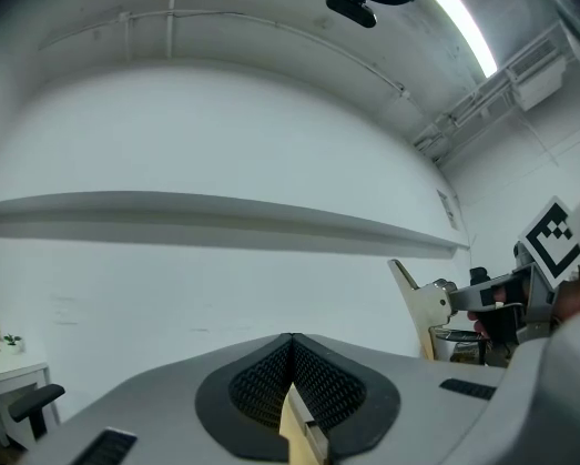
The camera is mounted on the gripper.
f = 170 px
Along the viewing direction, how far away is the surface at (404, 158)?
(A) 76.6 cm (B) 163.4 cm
B
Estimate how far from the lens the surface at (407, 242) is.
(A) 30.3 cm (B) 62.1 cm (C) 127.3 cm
C
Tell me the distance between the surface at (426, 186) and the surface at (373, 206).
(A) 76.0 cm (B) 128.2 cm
B
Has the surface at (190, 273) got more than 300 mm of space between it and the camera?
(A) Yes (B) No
A
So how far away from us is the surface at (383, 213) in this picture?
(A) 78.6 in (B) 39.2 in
B
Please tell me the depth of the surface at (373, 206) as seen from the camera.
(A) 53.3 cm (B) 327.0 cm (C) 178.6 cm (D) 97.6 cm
D
